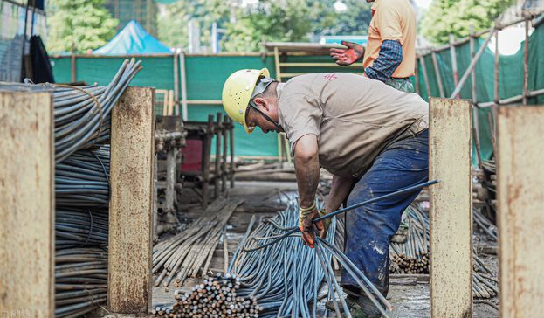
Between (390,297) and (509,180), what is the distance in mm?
1892

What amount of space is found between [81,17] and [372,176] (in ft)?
78.5

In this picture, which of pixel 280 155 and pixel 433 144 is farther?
pixel 280 155

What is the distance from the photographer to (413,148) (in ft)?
12.5

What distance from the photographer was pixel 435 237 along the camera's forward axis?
341 cm

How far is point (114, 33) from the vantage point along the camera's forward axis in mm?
26562

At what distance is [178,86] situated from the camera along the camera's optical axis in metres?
15.2

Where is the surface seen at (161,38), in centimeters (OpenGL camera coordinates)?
(-745, 813, -4491)

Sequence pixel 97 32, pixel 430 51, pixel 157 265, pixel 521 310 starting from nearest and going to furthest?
pixel 521 310
pixel 157 265
pixel 430 51
pixel 97 32

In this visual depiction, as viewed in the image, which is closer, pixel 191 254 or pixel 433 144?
pixel 433 144

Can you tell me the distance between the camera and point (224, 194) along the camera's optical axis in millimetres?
10328

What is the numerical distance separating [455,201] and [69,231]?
1.97m

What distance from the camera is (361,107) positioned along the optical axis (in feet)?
12.4

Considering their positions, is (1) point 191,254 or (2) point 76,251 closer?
(2) point 76,251

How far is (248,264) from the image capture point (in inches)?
195

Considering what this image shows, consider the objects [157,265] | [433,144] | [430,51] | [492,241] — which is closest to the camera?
[433,144]

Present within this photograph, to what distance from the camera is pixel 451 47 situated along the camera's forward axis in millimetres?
11891

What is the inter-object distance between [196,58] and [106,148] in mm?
11643

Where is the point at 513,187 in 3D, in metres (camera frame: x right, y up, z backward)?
(1.01, -0.12, -2.78)

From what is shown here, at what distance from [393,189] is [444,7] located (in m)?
22.4

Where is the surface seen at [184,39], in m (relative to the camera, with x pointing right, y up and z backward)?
(-5.59, 7.63, -42.78)

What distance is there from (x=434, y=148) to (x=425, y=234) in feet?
8.34

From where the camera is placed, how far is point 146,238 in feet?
11.7
